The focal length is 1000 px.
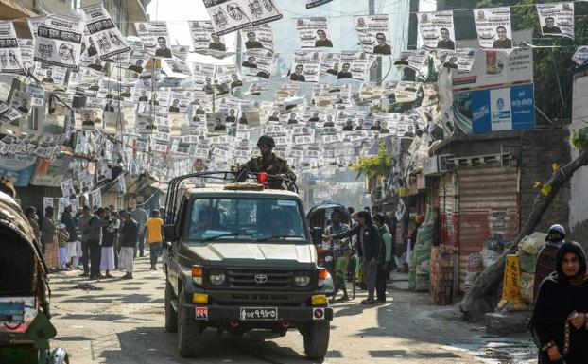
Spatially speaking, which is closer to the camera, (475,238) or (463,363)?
(463,363)

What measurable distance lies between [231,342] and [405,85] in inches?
618

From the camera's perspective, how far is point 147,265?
36.0 metres

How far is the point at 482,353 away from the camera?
13.6 m

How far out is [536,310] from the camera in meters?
7.77

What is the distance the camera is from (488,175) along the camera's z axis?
2212cm

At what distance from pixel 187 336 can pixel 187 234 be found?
1.51m

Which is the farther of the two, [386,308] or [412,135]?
[412,135]

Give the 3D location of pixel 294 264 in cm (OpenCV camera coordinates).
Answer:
(1, 99, 1212)

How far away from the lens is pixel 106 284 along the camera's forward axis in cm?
2519

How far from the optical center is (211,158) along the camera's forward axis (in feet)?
186

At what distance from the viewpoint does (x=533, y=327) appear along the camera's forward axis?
25.7 feet

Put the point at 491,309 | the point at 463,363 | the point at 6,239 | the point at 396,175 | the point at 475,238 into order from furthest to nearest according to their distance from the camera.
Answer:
the point at 396,175
the point at 475,238
the point at 491,309
the point at 463,363
the point at 6,239

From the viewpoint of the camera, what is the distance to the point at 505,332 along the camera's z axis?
50.4 ft

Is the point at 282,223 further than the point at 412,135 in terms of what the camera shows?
No

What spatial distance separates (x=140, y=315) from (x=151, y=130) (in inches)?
608

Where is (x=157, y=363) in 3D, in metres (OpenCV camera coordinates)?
(-1.61, 2.13, 11.79)

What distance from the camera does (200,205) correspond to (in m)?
13.2

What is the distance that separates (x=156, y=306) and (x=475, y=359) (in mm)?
8004

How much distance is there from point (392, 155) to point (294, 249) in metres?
36.7

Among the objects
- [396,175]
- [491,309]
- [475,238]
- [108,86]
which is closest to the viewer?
[491,309]

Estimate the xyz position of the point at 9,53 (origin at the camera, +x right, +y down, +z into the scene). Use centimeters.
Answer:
(-556, -251, 1961)

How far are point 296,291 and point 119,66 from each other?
13627mm
